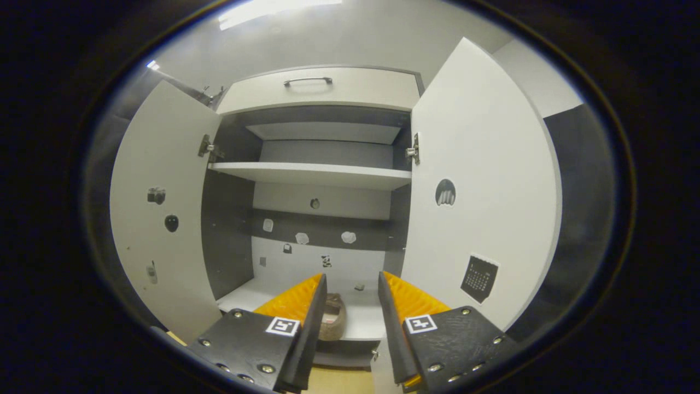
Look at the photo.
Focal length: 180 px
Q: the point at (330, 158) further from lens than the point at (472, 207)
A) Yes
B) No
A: A)
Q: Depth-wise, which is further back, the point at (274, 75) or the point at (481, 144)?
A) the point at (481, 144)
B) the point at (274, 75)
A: B)
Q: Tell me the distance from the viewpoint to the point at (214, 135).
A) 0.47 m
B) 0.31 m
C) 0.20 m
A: B)
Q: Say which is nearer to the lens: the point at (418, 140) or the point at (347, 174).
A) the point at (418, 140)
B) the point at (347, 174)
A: A)
